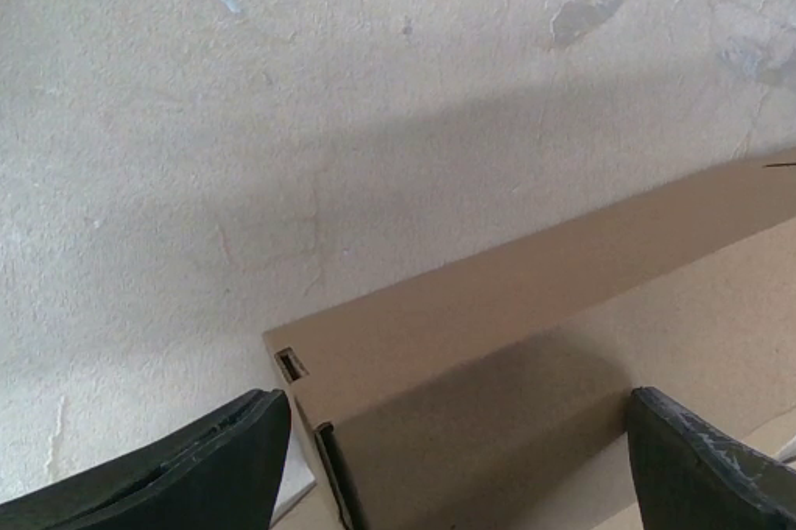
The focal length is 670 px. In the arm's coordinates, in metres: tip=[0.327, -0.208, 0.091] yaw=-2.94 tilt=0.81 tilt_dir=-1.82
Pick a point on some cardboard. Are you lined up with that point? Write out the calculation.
Cardboard: pixel (748, 284)
Spot straight below the gripper: (454, 403)
Offset right in the image ≈ 0.071 m
Offset up in the image ≈ 0.025 m
Image right, in the arm's axes = (cos(yaw), sin(yaw)) = (cos(-2.94), sin(-2.94)) = (-0.980, -0.200)
Image up, in the arm's axes = (-sin(yaw), cos(yaw)) = (0.200, -0.980)
Move = offset right × image right + offset up × image up = 0.071 × (-0.980, -0.200) + 0.025 × (0.200, -0.980) = (-0.065, -0.039) m
Goal = tip + move = (0.327, -0.208) + (-0.065, -0.039) = (0.262, -0.247) m
Distance to move = √((-0.065)² + (-0.039)²) = 0.076 m
Lined up (within 0.02 m)? 0.076 ≥ 0.02, so no
